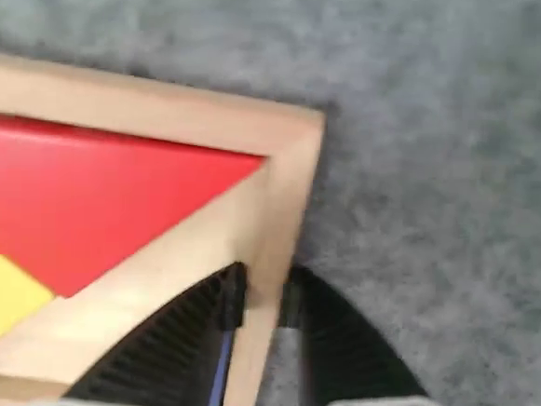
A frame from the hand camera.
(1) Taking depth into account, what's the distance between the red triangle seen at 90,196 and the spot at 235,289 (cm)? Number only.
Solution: 4.3
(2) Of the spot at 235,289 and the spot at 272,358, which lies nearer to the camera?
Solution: spot at 235,289
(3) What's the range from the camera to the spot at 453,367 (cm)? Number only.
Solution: 14.0
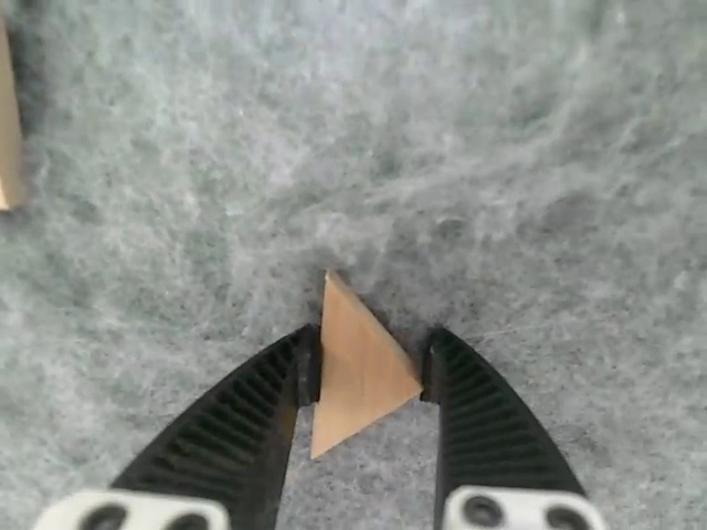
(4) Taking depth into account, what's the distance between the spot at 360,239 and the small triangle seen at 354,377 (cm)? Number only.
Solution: 3.2
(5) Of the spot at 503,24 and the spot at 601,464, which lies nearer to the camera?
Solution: spot at 503,24
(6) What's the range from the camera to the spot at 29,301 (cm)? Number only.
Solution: 11.5
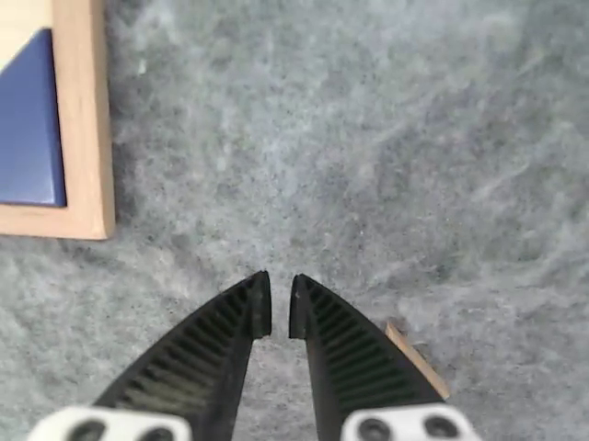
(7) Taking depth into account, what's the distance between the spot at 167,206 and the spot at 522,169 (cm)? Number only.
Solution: 11.5
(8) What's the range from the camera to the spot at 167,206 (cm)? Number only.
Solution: 13.7
